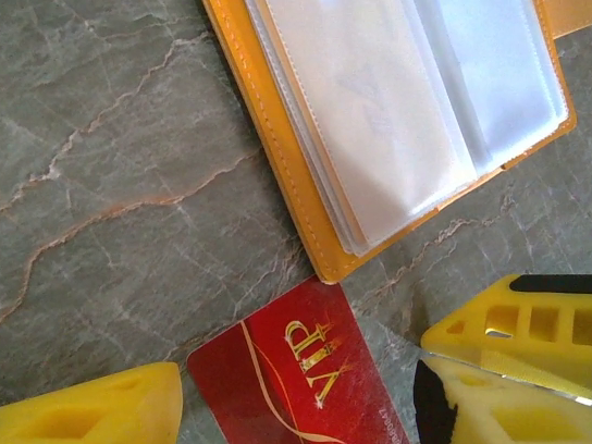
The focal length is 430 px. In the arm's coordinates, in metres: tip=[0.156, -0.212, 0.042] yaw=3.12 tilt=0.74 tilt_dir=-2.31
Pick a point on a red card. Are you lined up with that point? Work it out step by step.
Red card: at (288, 380)
Going straight down, the gripper lands at: (237, 353)
Gap right in the image ≈ 0.016 m
Gap up in the image ≈ -0.011 m
Image right, in the arm's axes = (cos(yaw), sin(yaw)) = (cos(3.12), sin(3.12)) = (-1.000, 0.022)
Image up, in the arm's axes = (-sin(yaw), cos(yaw)) = (-0.022, -1.000)
Move = gap right × image right + gap up × image up = 0.016 × (-1.000, 0.022) + (-0.011) × (-0.022, -1.000) = (-0.016, 0.011) m
New position = tip + move = (0.156, -0.212) + (-0.016, 0.011) = (0.140, -0.201) m
Distance to move = √((-0.016)² + 0.011²) = 0.019 m
Lined up (within 0.02 m)? 0.019 < 0.02, so yes
